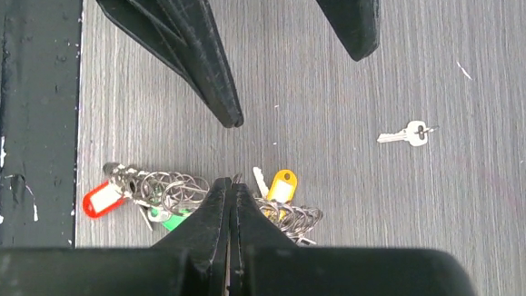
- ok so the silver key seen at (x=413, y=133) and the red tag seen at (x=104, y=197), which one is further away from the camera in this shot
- the silver key
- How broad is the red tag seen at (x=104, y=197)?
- about 2.2 centimeters
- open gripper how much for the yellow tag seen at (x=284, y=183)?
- about 2.0 centimeters
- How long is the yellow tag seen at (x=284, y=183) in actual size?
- about 3.0 centimeters
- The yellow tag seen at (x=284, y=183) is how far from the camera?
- about 31.5 centimeters
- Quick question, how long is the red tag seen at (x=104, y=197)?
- about 3.1 centimeters
